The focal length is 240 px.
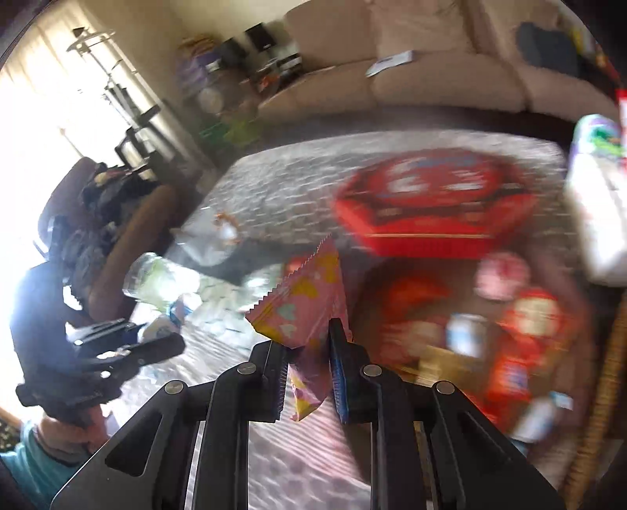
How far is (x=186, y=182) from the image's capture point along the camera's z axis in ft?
3.310

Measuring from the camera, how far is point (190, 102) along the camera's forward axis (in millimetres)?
1439

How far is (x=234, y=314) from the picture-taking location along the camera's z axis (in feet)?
1.174

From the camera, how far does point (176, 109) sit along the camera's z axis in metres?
1.066

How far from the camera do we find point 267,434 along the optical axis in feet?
0.762

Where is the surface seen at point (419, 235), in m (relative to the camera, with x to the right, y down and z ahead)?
(0.097, -0.022, 0.193)

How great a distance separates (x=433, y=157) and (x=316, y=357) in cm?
33.6

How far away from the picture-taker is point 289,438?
222 millimetres

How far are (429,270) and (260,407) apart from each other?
0.235 meters

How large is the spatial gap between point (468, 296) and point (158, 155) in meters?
1.192

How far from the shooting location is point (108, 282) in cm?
74.6

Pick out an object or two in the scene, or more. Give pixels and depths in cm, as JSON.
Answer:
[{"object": "pink packet", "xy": [303, 309], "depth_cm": 10.4}, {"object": "candy", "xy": [160, 325], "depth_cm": 16.8}]

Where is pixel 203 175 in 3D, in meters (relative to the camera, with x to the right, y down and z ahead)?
(-0.619, -0.499, 1.272)

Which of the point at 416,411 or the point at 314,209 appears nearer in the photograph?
the point at 416,411

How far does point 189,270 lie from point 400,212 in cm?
43.6

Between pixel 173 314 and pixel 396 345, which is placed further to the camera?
pixel 396 345

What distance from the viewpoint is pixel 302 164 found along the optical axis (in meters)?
0.517

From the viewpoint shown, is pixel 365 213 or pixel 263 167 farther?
pixel 263 167
